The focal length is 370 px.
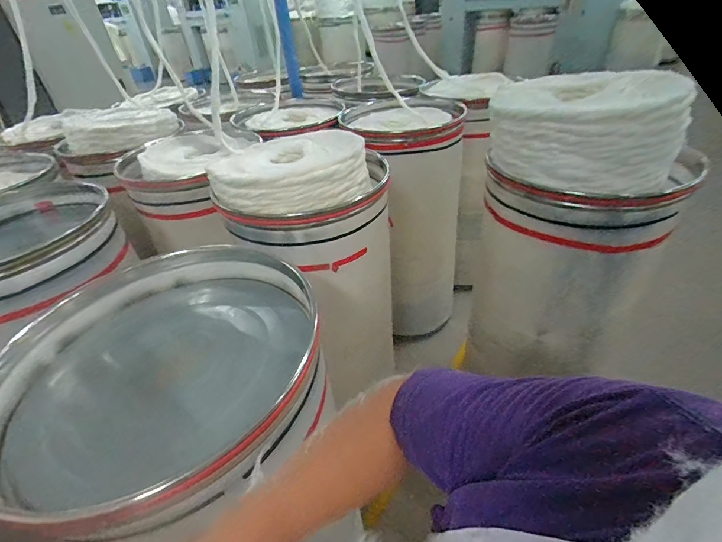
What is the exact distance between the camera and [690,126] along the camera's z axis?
0.980m

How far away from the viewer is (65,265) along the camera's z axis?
1012mm

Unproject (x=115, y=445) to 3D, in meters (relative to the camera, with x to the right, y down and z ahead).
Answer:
(-0.355, 0.253, 0.534)

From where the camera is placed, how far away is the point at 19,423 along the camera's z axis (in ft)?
1.810

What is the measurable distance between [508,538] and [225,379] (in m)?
0.504

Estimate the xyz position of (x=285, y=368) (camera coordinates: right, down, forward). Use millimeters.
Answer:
(-122, 157, 598)

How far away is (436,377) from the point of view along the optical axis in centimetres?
35.6

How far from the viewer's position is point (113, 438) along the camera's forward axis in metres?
0.546

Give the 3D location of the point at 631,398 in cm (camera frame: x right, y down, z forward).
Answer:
(15.4, 7.3, 21.0)

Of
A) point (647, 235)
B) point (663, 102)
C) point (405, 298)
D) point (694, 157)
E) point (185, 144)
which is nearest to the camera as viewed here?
point (663, 102)

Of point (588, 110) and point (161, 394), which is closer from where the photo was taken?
point (161, 394)

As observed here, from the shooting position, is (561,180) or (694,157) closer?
(561,180)

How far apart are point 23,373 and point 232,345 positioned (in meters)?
0.349

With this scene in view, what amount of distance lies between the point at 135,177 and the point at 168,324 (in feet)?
2.560

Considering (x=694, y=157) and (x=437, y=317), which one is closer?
(x=694, y=157)

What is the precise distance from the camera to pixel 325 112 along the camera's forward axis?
179.4cm

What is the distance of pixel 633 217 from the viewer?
3.146 feet

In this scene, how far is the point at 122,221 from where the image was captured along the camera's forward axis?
4.241 feet

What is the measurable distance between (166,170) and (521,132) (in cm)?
113.1

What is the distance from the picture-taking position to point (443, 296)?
2177 millimetres

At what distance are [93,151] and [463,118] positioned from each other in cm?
156.1

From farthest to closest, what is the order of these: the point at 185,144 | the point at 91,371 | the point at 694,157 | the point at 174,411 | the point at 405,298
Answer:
the point at 405,298, the point at 185,144, the point at 694,157, the point at 91,371, the point at 174,411

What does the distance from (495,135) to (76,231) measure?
1.207 meters
